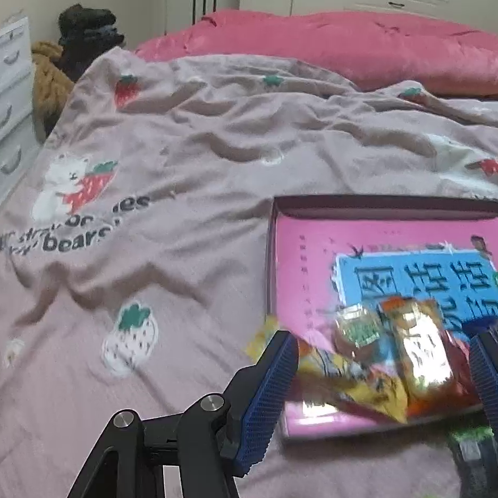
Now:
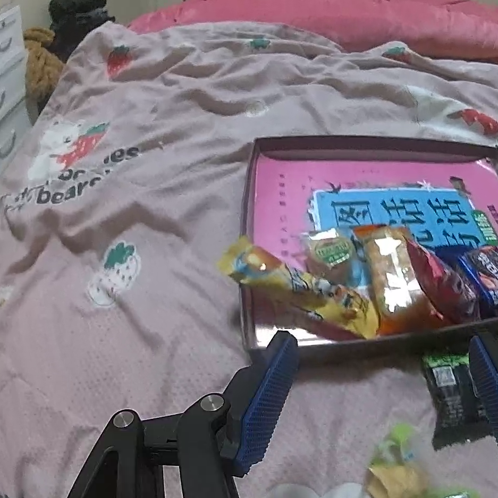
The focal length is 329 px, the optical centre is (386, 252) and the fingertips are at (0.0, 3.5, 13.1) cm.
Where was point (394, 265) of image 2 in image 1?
[422, 342]
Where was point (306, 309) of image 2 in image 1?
[336, 390]
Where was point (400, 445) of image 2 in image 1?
out of view
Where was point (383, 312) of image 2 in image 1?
[412, 392]
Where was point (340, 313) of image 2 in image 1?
[371, 396]
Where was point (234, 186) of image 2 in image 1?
[252, 247]
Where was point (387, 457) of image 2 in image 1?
out of view
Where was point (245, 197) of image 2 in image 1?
[267, 262]
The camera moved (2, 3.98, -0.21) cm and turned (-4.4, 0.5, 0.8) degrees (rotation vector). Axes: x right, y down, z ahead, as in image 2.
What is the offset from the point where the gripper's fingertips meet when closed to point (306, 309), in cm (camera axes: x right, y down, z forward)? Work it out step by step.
Same point in image 1: (336, 390)
Lens distortion: too large to triangulate
Estimated depth ≈ 21.4 cm
Right of the camera ≈ -5.4 cm
Down from the camera ≈ 3.8 cm
Offset = (right, down, depth) - fingertips = (-5.4, 3.8, 21.4) - (0.0, 3.5, 13.1) = (-5.4, 0.3, 8.3) cm
If I closed now, would that point be between the fingertips? no
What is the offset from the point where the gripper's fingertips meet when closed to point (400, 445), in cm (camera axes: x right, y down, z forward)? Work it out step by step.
Same point in image 1: out of view, so can't triangulate
Estimated depth ≈ 17.1 cm
Right of the camera ≈ 0.8 cm
Down from the camera ≈ 11.5 cm
Offset = (right, down, depth) - fingertips = (0.8, 11.5, 17.1) - (0.0, 3.5, 13.1) = (0.8, 8.0, 4.0) cm
If I closed now, would that point be between the fingertips? no
